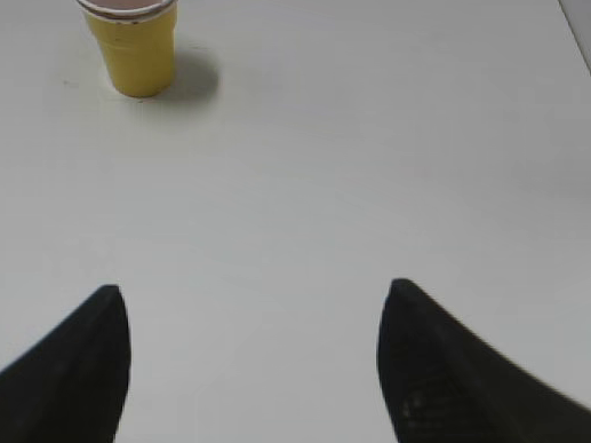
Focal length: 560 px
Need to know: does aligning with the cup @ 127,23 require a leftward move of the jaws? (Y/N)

Y

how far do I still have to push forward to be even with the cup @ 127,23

26.3 cm

